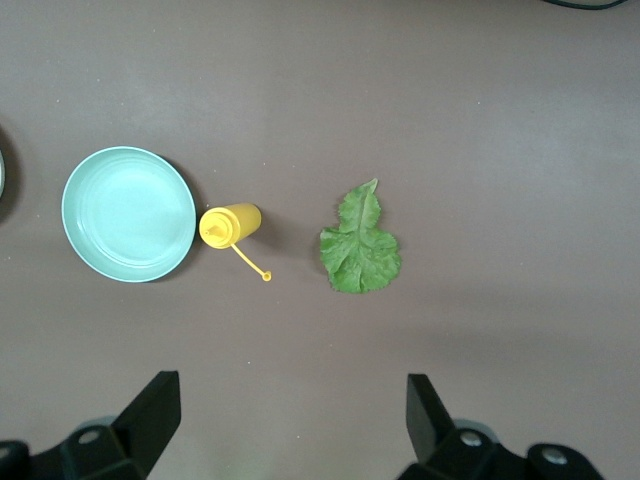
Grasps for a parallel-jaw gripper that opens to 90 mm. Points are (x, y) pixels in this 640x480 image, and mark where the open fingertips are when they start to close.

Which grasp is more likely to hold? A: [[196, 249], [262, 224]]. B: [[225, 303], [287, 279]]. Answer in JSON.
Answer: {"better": "A", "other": "slips"}

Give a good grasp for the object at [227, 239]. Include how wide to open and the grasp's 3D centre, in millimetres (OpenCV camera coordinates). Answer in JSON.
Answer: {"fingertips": [[233, 256], [235, 203]], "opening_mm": 64, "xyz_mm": [-104, -13, 455]}

